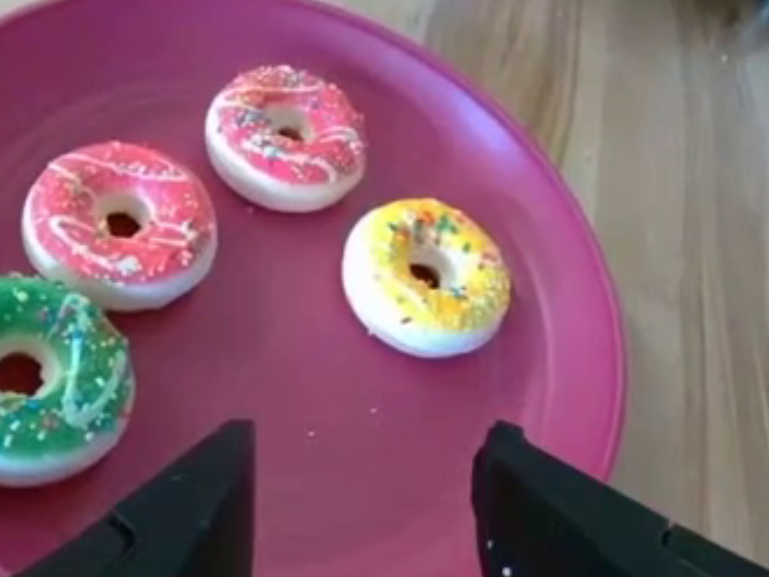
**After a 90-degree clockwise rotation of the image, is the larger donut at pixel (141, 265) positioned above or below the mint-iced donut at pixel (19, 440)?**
below

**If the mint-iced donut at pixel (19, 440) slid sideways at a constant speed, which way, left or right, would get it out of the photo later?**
right

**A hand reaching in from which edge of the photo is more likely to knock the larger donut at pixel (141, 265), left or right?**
left

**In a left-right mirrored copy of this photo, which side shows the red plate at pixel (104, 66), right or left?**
right

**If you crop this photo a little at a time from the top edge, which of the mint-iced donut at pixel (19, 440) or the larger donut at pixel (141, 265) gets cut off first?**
the larger donut

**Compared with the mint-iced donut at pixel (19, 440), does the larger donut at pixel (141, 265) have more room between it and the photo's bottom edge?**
yes

